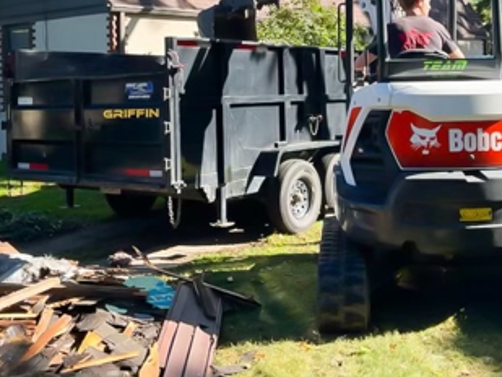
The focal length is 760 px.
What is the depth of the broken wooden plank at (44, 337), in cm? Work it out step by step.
Opposite edges: (21, 358), (73, 317)
Actual span ≈ 41.6 cm
Span in pixels = √((73 − 21)² + (358 − 317)²) = 66 px
Distance from the camera = focal length × actual span / span in pixels = 760 × 41.6 / 66 = 479.0 cm
